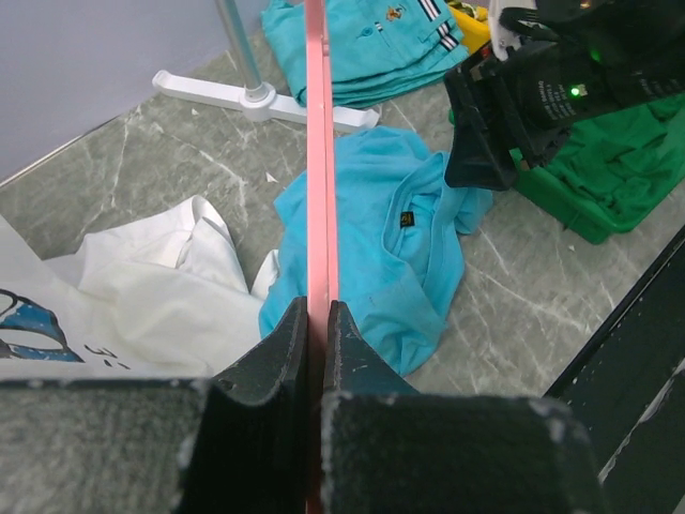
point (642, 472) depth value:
14.3 inches
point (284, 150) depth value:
23.3 inches
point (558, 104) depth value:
10.9 inches
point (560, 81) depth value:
10.5 inches
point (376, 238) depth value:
17.5 inches
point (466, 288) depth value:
18.4 inches
